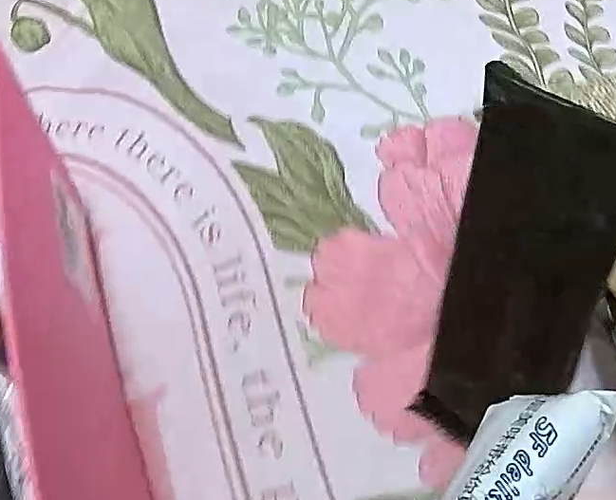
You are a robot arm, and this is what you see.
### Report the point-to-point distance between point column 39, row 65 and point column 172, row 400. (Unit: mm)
Going straight from point column 39, row 65 to point column 172, row 400 covers 220 mm.

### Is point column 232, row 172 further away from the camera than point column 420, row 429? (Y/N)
Y.

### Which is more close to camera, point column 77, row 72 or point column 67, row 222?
Of point column 67, row 222 and point column 77, row 72, the one nearer the lens is point column 67, row 222.

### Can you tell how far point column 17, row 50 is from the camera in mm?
Point column 17, row 50 has a depth from the camera of 384 mm.

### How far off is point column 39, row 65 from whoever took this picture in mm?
Point column 39, row 65 sits 373 mm from the camera.

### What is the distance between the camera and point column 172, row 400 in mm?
The estimated depth of point column 172, row 400 from the camera is 263 mm.

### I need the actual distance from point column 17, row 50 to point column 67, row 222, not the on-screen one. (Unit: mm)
The distance from point column 17, row 50 to point column 67, row 222 is 180 mm.

